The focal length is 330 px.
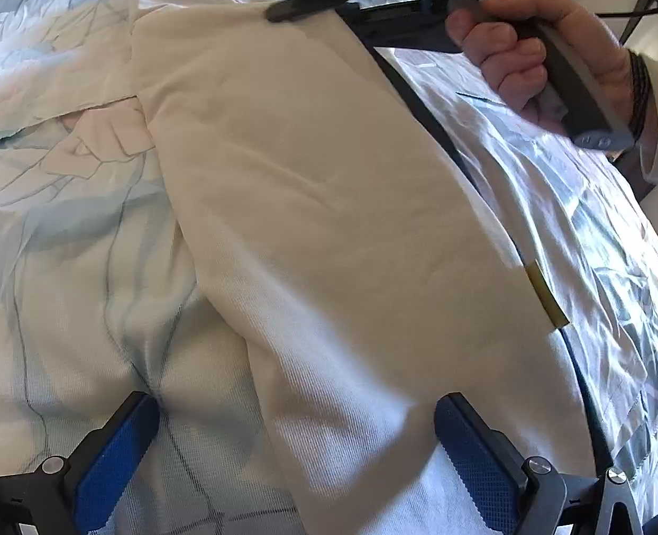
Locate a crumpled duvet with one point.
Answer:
(10, 203)

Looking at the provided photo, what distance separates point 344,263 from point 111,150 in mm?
138

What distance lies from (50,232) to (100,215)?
26 mm

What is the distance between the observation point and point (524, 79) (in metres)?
0.128

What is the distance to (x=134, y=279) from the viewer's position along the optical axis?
0.106m

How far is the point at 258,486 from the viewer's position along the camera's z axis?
0.082 meters

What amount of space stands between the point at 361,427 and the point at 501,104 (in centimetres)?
40.2

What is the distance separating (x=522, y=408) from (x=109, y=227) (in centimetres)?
18.6

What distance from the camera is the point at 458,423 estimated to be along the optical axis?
8.6cm

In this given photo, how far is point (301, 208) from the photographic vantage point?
0.413 ft

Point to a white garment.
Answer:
(328, 174)

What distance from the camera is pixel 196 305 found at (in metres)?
0.106

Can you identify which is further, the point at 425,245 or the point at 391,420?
the point at 425,245

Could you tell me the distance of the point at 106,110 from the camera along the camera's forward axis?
0.512 feet

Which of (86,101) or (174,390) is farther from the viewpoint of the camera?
(86,101)

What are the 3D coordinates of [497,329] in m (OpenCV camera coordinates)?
(0.067, 0.023, 0.115)

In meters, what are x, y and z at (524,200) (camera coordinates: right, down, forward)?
(0.131, -0.047, 0.188)

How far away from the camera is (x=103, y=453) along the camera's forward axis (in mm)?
56

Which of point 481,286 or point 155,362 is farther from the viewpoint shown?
point 481,286
